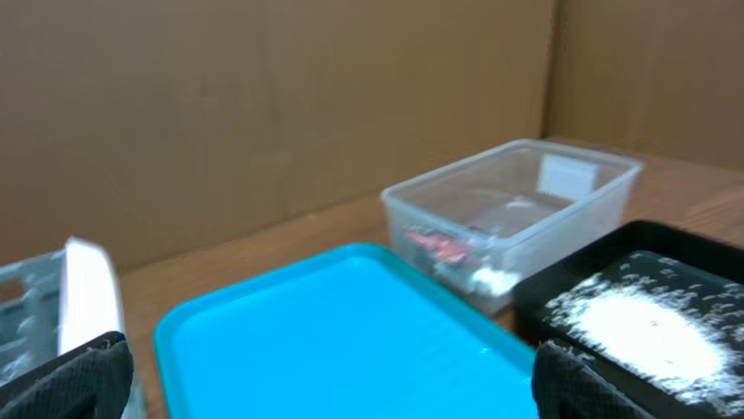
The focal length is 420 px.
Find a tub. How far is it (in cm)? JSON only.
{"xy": [514, 212], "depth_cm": 66.6}
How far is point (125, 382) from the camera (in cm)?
9.3
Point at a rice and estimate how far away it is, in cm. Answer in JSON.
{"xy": [630, 314], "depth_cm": 43.3}
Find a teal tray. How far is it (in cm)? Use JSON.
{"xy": [333, 349], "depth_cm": 42.4}
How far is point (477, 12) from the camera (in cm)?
77.1
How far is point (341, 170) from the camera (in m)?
0.73
